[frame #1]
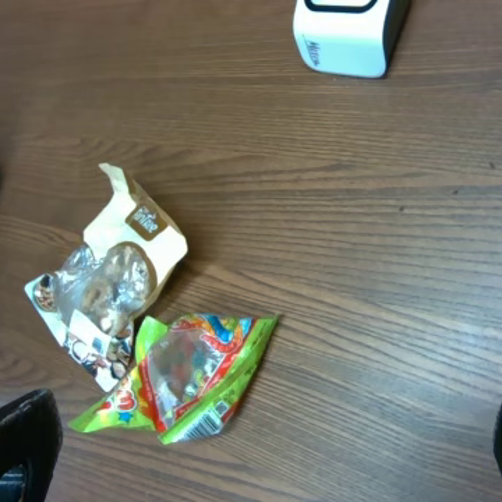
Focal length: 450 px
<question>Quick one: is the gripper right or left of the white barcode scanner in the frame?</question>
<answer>left</answer>
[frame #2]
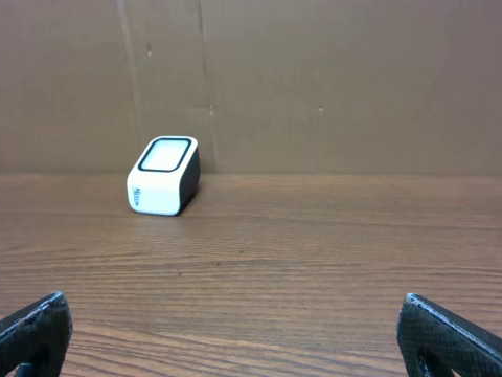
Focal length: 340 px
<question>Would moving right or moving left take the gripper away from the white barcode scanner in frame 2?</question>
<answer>right</answer>
